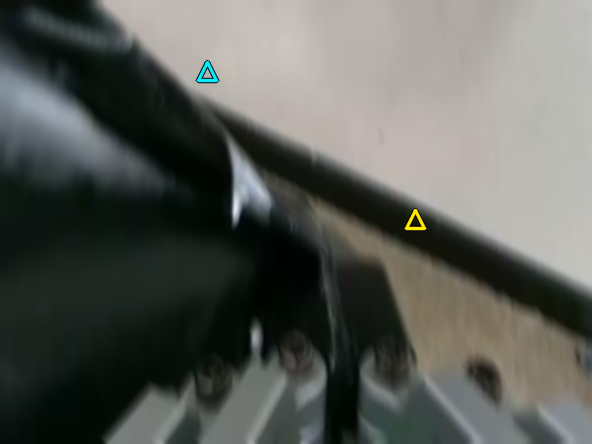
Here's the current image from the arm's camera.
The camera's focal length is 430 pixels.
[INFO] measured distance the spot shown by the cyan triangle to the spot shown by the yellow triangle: 28.4 cm
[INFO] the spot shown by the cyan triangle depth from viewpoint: 50.6 cm
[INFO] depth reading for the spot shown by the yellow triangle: 52.6 cm
